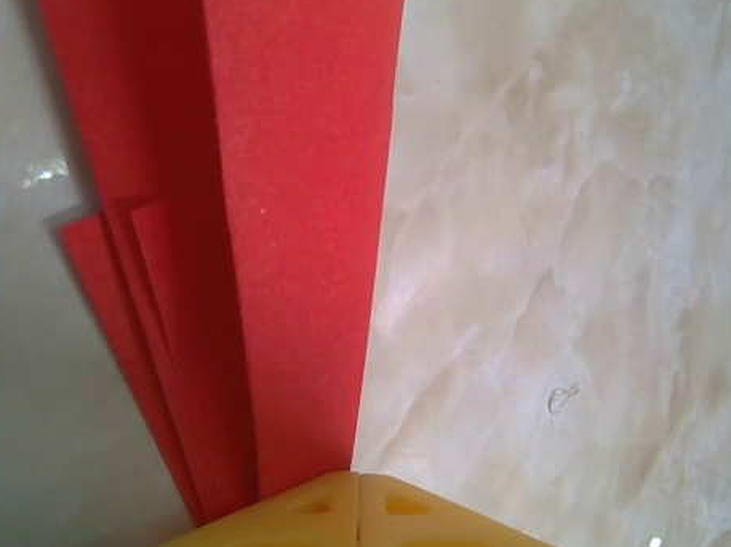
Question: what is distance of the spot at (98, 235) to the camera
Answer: 66 millimeters

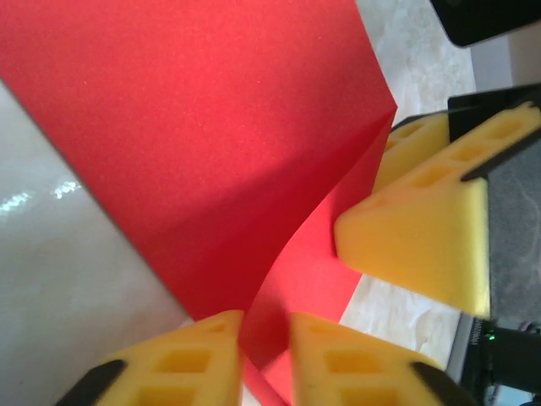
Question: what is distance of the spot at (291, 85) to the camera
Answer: 133 millimeters

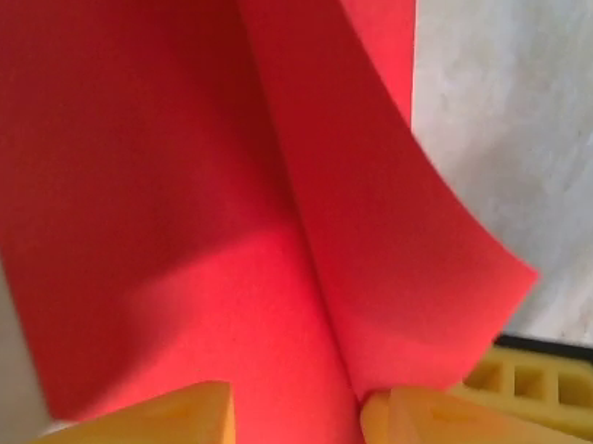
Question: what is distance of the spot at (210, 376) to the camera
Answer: 115 millimeters

